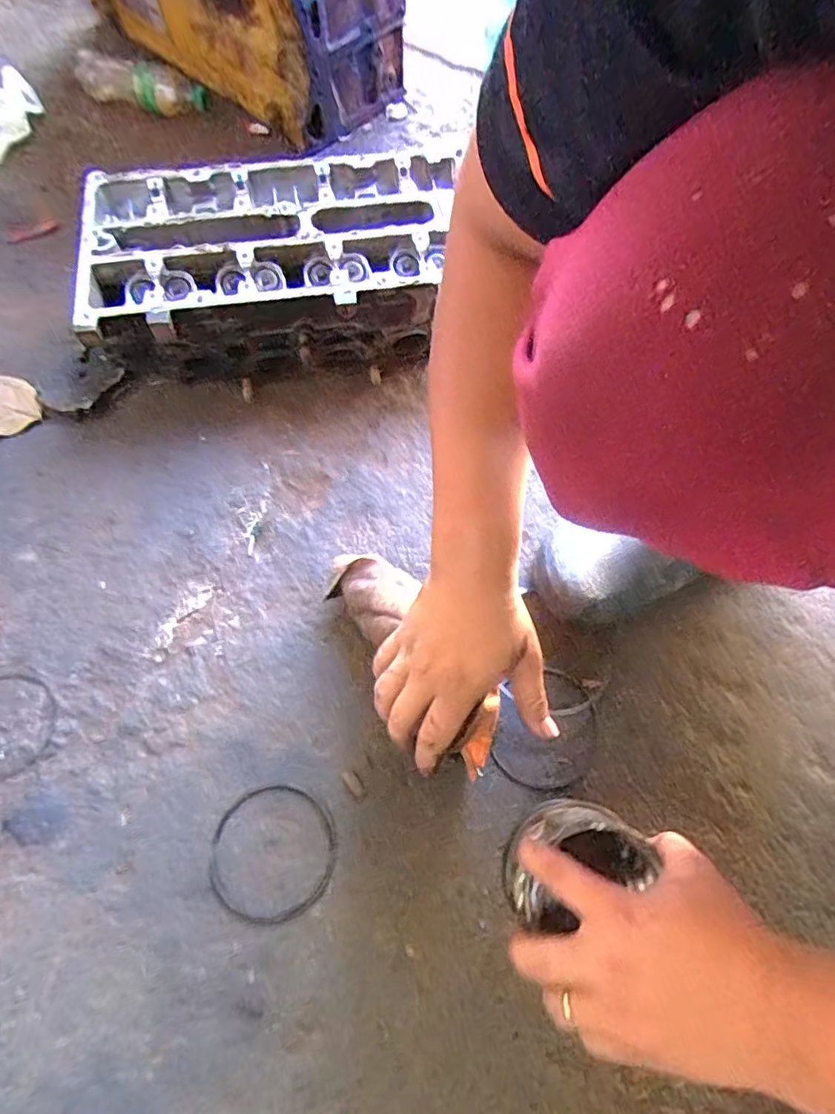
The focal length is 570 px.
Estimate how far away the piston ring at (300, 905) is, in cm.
44.9
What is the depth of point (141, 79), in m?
0.78
